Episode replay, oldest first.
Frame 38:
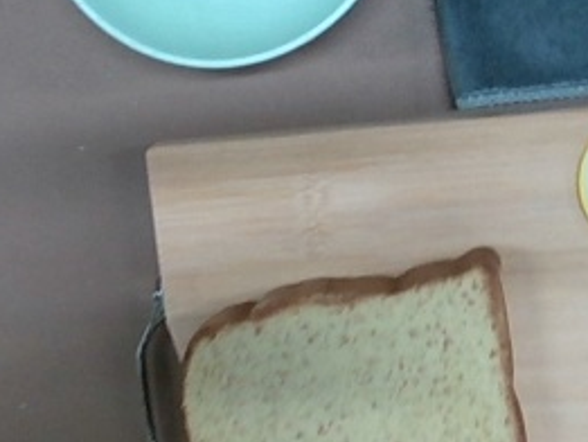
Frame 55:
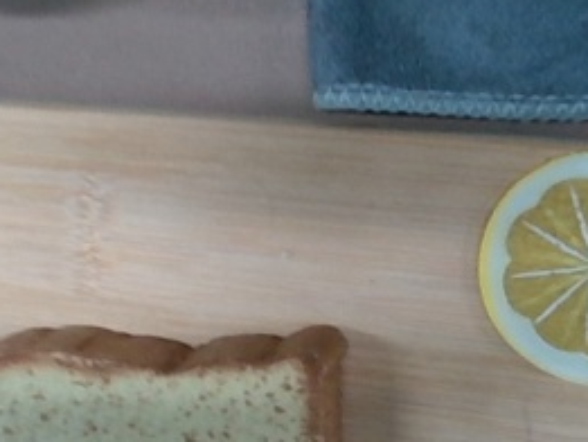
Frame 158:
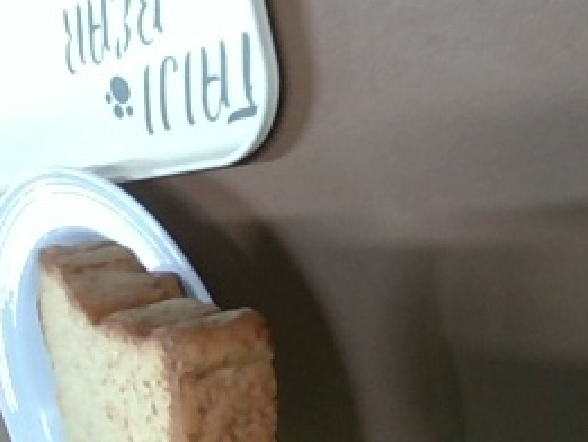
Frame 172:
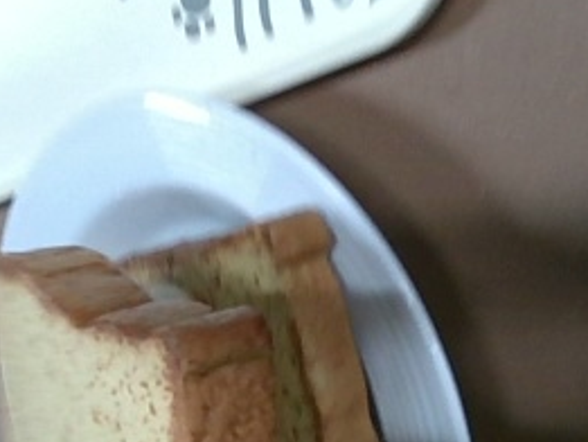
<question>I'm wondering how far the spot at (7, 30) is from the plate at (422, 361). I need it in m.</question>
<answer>around 0.246m</answer>
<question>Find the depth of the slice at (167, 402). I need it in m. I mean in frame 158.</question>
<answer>around 0.158m</answer>
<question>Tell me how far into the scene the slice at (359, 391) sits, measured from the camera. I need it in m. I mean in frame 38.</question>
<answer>around 0.368m</answer>
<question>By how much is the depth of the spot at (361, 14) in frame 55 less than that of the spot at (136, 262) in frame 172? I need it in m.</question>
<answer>0.058m</answer>
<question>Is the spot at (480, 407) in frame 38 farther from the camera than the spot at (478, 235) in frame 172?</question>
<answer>yes</answer>
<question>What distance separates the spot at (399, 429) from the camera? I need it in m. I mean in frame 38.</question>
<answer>around 0.371m</answer>
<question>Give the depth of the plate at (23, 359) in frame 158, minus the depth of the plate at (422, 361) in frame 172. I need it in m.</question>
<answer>0.243m</answer>
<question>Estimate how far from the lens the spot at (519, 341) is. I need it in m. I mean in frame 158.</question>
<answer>around 0.275m</answer>
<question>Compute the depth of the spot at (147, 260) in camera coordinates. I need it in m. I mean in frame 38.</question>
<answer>around 0.394m</answer>
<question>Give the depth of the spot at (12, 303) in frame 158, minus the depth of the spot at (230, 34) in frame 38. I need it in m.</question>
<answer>0.117m</answer>
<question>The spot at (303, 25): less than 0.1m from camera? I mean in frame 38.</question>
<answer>no</answer>
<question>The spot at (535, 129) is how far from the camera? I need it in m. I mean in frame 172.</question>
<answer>around 0.224m</answer>
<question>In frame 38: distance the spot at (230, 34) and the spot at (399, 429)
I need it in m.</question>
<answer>around 0.177m</answer>
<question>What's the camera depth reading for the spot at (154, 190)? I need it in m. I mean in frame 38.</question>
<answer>around 0.372m</answer>
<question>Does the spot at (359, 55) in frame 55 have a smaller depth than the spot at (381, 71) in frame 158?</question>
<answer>yes</answer>
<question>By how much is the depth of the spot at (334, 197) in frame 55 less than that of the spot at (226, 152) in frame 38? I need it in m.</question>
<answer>0.138m</answer>
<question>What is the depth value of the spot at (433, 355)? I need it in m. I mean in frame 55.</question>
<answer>around 0.231m</answer>
